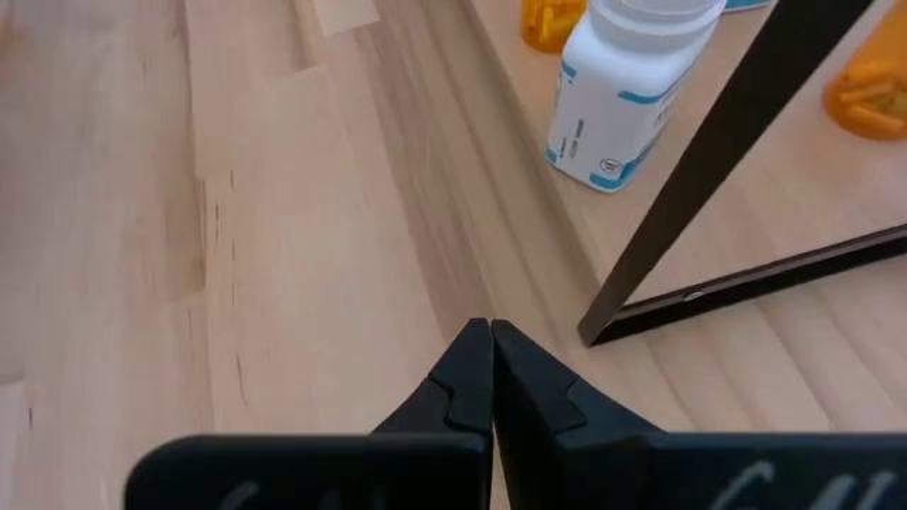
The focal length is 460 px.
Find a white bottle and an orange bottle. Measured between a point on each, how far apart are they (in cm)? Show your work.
White bottle: at (638, 40), depth ≈ 13.2 cm
Orange bottle: at (549, 30), depth ≈ 22.3 cm
Offset across the image ≈ 4.8 cm
Depth offset = 22.3 - 13.2 = 9.1 cm
Distance = sqrt(offset across the image^2 + depth offset^2) = sqrt(4.8^2 + 9.1^2) = 10.3 cm
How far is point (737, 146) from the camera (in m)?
0.08
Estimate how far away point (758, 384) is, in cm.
19.9
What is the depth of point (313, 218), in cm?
25.3
